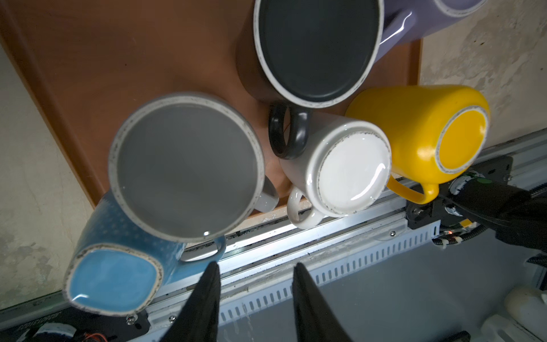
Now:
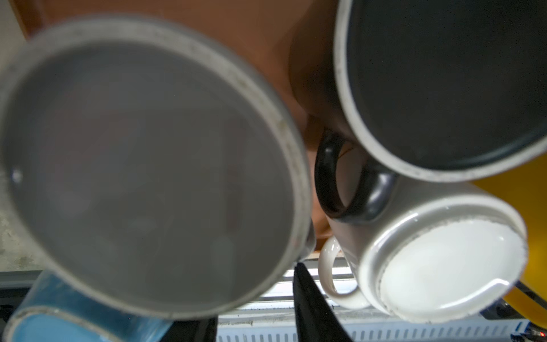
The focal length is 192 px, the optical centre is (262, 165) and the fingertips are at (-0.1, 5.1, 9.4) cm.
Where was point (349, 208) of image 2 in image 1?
[289, 144]
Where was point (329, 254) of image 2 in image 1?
[292, 201]
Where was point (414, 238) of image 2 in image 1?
[329, 153]
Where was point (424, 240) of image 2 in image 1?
[334, 153]
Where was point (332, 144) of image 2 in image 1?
[278, 115]
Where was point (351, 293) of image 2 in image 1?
[309, 214]
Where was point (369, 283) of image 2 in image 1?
[314, 192]
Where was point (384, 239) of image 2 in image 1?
[314, 160]
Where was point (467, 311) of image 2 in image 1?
[374, 197]
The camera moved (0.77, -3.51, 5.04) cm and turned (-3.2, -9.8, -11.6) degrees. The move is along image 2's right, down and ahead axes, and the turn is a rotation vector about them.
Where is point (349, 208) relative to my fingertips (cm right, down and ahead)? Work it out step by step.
Same point in image 1: (289, 144)
Lens distortion: small
Corrected for the turn = (289, 144) rotated by (3.2, 9.8, 11.6) degrees = (329, 142)
Parallax in y = 142 − 208 = -66 px
Pixels from centre = 142 − 165 = -23 px
Depth = (focal length × move down − pixels from centre × move ahead) / parallax = (192 × (-3.51) − (-23) × 5.04) / (-66) = (-673.92 − (-115.92)) / (-66) = -558 / (-66) = 8.5 cm
Right of the camera = (x − centre x) × depth / focal length = (349 − 262) × 8.5 / 192 = 3.9 cm
Down from the camera = (y − centre y) × depth / focal length = (208 − 165) × 8.5 / 192 = 1.9 cm
From the fingertips = (right, down, depth) − fingertips = (3.9, 1.9, 8.5) − (-0.1, 5.1, 9.4) = (4.0, -3.2, -0.9) cm
Between the fingers? no
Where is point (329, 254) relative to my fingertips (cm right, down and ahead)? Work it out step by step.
Same point in image 1: (292, 201)
Lens distortion: small
Corrected for the turn = (292, 201) rotated by (3.2, 9.8, 11.6) degrees = (319, 200)
Parallax in y = 200 − 254 = -54 px
Pixels from centre = 200 − 165 = 35 px
Depth = (focal length × move down − pixels from centre × move ahead) / parallax = (192 × (-3.51) − 35 × 5.04) / (-54) = (-673.92 − 176.4) / (-54) = -850.32 / (-54) = 15.7 cm
Right of the camera ≈ 5.5 cm
Down from the camera ≈ 6.9 cm
From the fingertips = (right, down, depth) − fingertips = (5.5, 6.9, 15.7) − (-0.1, 5.1, 9.4) = (5.6, 1.8, 6.3) cm
Between the fingers? no
